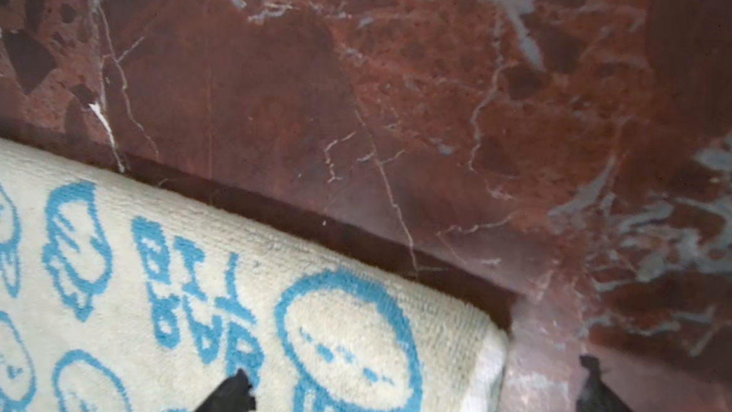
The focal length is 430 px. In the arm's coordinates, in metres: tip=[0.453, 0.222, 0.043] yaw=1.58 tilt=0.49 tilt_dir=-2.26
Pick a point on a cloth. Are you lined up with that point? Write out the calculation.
Cloth: pixel (116, 294)
Going straight down, the gripper lands at: (429, 345)
Offset right in the image ≈ -0.126 m
Offset up in the image ≈ -0.010 m (measured in the arm's xy plane; from this camera angle, the point appears above the landing spot)
Image right, in the arm's axes = (cos(yaw), sin(yaw)) = (cos(1.58), sin(1.58)) = (-0.009, 1.000)
Image up, in the arm's axes = (-sin(yaw), cos(yaw)) = (-1.000, -0.009)
Move = offset right · image right + offset up · image up = -0.126 · (-0.009, 1.000) + (-0.010) · (-1.000, -0.009) = (0.011, -0.126) m
Target = tip + move = (0.453, 0.222) + (0.011, -0.126) = (0.464, 0.096) m
Length of the move = √(0.011² + (-0.126)²) = 0.126 m
Lined up (within 0.02 m)? 0.126 ≥ 0.02, so no
